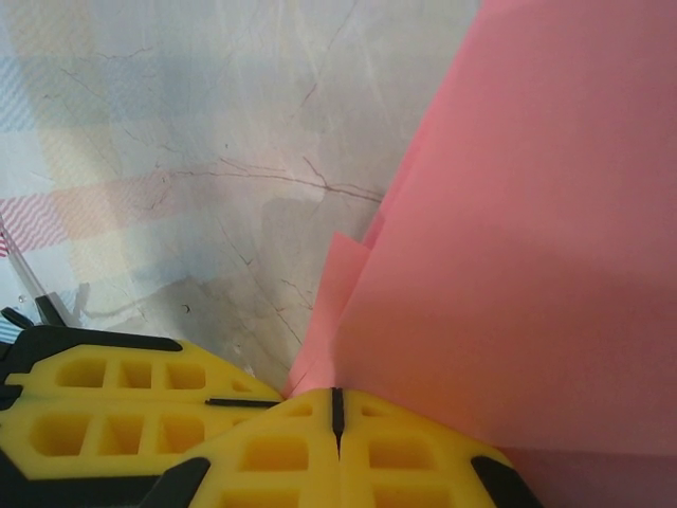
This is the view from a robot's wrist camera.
What's the range from the camera to the folded pink sheet @ (508, 233)? Answer in a sentence.
Answer: The camera is separated from the folded pink sheet @ (508, 233) by 0.054 m.
What's the range from the camera to the point at (239, 279)? Answer in a sentence.
Answer: The camera is separated from the point at (239, 279) by 0.113 m.
What's the range from the camera to the point at (188, 217)? Answer in a sentence.
Answer: The camera is separated from the point at (188, 217) by 0.125 m.
What's the range from the camera to the point at (158, 241)? Answer in a sentence.
Answer: The camera is separated from the point at (158, 241) by 0.149 m.
What's the range from the camera to the point at (359, 343)? Answer in a sentence.
Answer: The camera is separated from the point at (359, 343) by 0.081 m.
What's the range from the camera to the point at (405, 412)? Answer in a sentence.
Answer: The camera is separated from the point at (405, 412) by 0.077 m.
How far apart are the point at (188, 217) and the point at (208, 46) in real space, point to point? Answer in a sentence.
Answer: The 3D distance between the point at (188, 217) and the point at (208, 46) comes to 0.051 m.
How far into the scene is the point at (398, 291), counting from the camera? Answer in a sentence.
Answer: The point at (398, 291) appears at a camera distance of 0.070 m.
